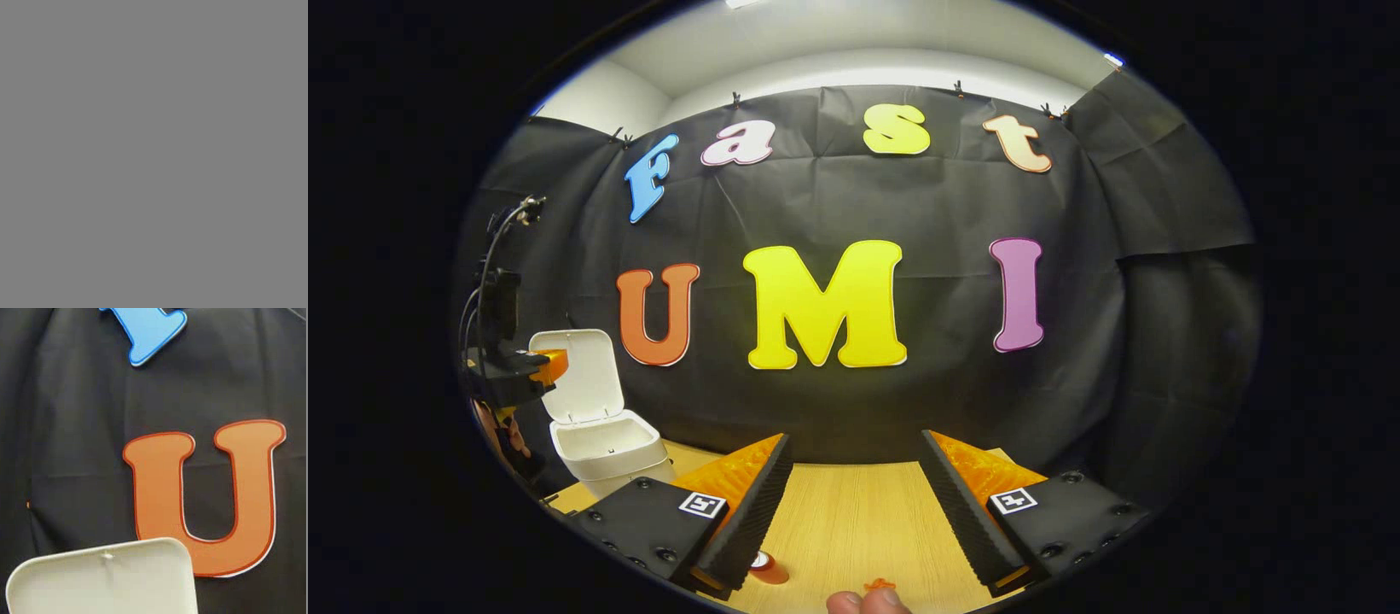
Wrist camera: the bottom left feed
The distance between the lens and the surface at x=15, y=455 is 78.1 centimetres.
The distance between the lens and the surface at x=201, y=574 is 52.0 centimetres.
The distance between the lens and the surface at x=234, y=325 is 60.1 centimetres.
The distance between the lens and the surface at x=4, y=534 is 71.7 centimetres.
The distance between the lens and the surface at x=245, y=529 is 49.5 centimetres.
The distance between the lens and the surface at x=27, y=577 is 19.9 centimetres.
